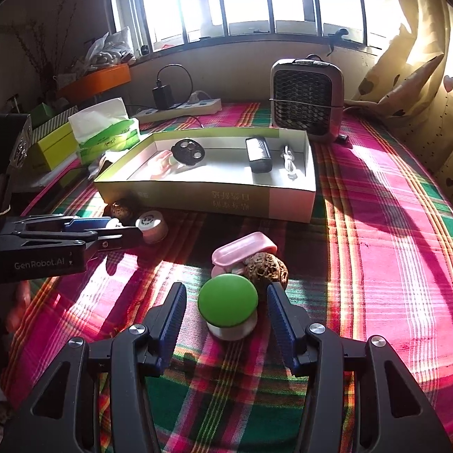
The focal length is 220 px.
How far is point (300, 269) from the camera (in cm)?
15.4
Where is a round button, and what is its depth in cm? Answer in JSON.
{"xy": [227, 299], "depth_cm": 11.4}
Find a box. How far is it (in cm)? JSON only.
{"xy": [223, 184], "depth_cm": 17.6}
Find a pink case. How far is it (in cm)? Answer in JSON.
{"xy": [244, 247], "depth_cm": 14.5}
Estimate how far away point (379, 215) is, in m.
0.179
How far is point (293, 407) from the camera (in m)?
0.088
